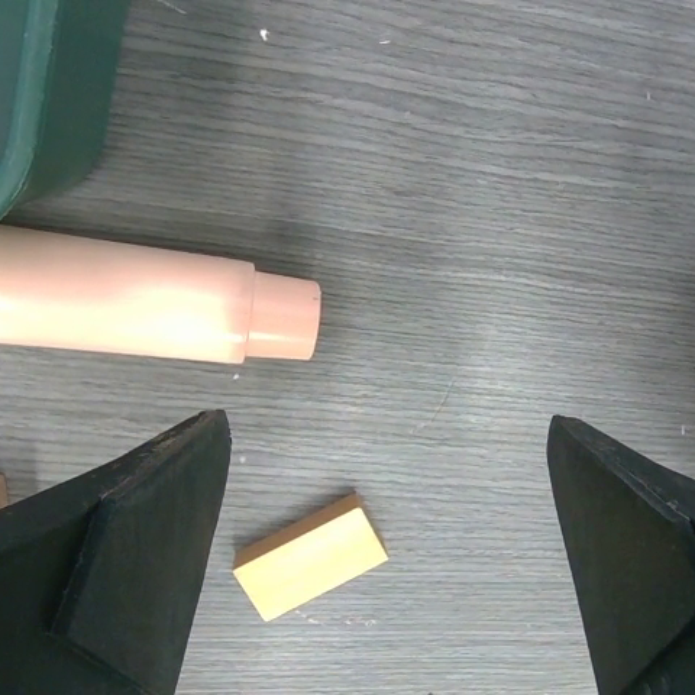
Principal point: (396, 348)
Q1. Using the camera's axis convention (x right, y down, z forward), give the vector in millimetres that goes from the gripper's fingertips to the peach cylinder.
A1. (-94, -34, 15)

